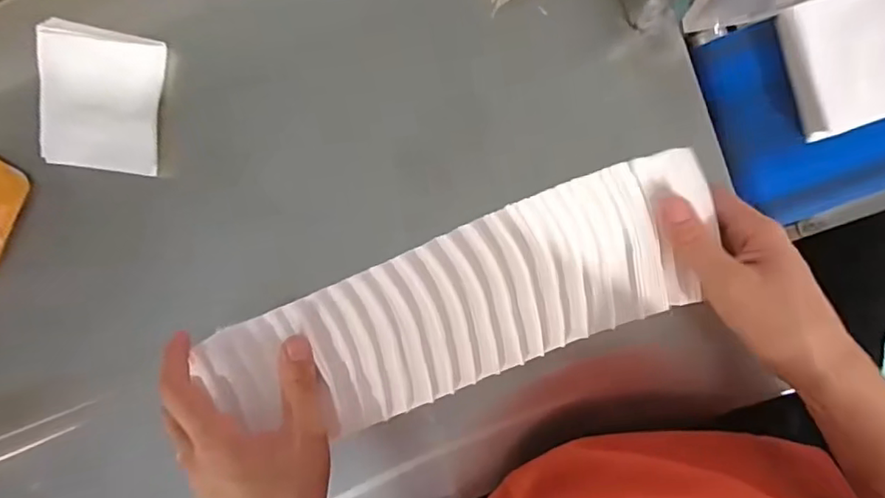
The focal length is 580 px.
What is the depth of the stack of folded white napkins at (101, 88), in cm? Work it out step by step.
Opposite edges: (99, 28), (99, 171)
Physical size: about 10.9 cm
Size in pixels = 171 - 28 = 143 px
Depth = focal length * physical size / size in pixels = 580 * 10.9 / 143 = 44.2 cm
